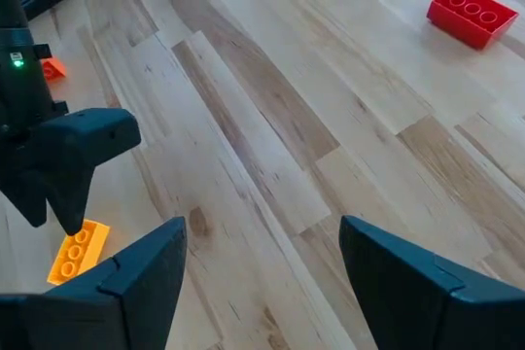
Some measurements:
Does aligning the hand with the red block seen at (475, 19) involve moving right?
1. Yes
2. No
1.
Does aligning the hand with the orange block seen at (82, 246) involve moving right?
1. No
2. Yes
1.
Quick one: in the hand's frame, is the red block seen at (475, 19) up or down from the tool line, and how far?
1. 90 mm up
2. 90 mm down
1.
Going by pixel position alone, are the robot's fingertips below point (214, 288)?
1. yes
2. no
2.
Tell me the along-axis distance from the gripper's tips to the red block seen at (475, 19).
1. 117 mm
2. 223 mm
2.
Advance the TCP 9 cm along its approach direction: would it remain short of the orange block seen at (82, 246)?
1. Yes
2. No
1.
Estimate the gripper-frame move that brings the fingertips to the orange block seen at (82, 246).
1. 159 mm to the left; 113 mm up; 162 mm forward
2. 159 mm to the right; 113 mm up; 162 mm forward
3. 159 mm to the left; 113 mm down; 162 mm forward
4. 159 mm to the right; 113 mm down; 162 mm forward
3.
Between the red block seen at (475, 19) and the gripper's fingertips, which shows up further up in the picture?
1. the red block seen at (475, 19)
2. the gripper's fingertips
1.
